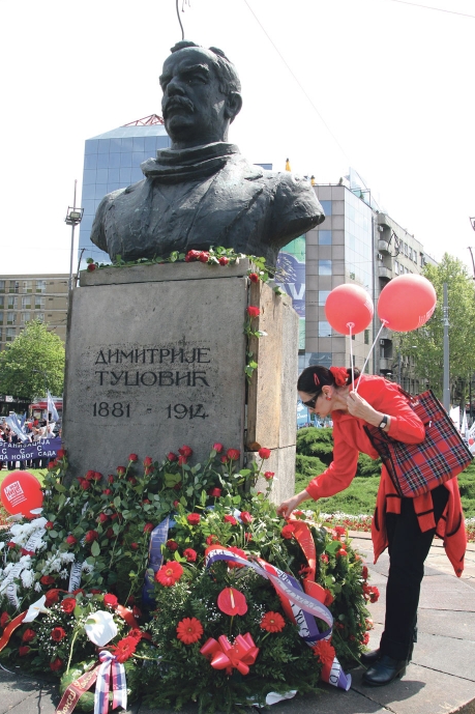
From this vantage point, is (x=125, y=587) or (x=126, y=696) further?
(x=125, y=587)

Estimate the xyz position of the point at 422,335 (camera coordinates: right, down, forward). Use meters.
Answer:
(15.48, -1.82, 51.84)

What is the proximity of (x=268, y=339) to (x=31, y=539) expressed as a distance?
1889 mm

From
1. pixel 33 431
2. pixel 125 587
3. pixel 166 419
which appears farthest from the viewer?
pixel 33 431

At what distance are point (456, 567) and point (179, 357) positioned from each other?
197 centimetres

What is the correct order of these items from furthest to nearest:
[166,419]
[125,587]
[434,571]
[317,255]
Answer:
1. [317,255]
2. [434,571]
3. [166,419]
4. [125,587]

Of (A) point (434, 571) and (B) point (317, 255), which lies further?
(B) point (317, 255)

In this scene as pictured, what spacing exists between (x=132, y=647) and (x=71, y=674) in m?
0.28

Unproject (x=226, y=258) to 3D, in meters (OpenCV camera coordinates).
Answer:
(-0.07, -0.61, 3.82)

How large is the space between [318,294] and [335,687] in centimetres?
4677

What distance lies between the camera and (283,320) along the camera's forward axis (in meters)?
4.37

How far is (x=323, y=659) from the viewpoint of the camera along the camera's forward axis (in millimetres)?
2750

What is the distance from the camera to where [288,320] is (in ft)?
14.8

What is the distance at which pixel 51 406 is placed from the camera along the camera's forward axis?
2121 cm

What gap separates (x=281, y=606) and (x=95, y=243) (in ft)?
10.5

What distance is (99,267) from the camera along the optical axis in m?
4.19

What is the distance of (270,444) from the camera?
4.08m

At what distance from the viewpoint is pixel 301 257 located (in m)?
46.0

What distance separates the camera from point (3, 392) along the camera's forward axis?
179 feet

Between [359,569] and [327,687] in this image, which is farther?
[359,569]

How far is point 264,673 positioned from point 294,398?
2334mm

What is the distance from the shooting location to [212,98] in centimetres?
442

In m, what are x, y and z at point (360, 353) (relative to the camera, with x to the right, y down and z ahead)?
(9.35, -0.24, 47.05)
